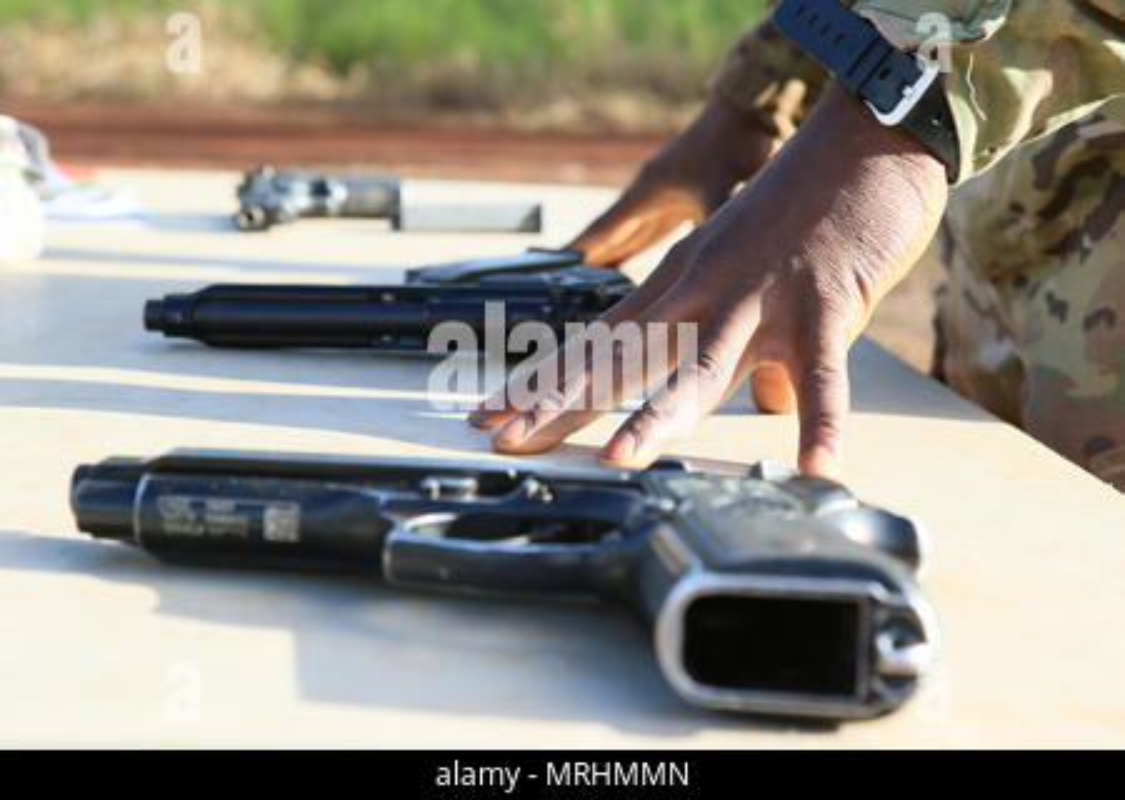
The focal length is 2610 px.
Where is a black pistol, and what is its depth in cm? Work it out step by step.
Location: (573, 533)
Opposite edges: (78, 473), (933, 623)
Size in the image = sqrt((933 - 78)^2 + (623 - 473)^2) = 868 px
True size ≈ 21.0 cm
Depth = focal length * true size / size in the image = 2610 * 21.0 / 868 = 63.1 cm
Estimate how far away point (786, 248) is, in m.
0.779
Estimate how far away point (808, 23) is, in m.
0.838
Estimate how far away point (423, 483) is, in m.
0.653
